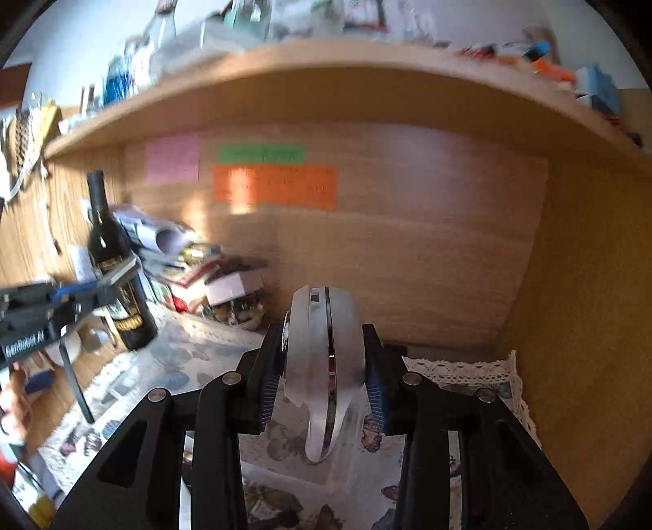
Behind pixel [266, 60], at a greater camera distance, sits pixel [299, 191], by 25 centimetres.
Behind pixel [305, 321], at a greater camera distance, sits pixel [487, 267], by 22 centimetres.
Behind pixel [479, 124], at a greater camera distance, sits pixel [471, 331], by 19 centimetres.
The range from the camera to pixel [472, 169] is 27 centimetres.
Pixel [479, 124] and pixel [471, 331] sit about 33 centimetres from each other.
